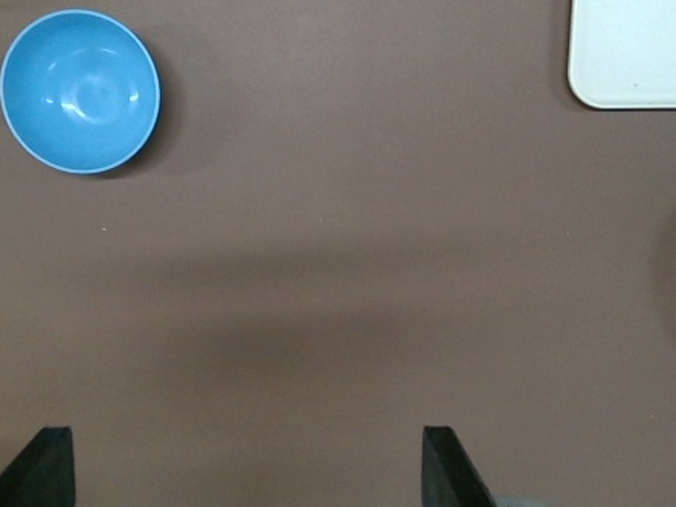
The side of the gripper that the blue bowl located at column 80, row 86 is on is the left.
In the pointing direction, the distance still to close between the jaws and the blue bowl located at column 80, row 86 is 374 millimetres.
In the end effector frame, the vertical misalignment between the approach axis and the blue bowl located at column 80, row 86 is 145 millimetres up.
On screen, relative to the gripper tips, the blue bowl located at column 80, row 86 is higher.
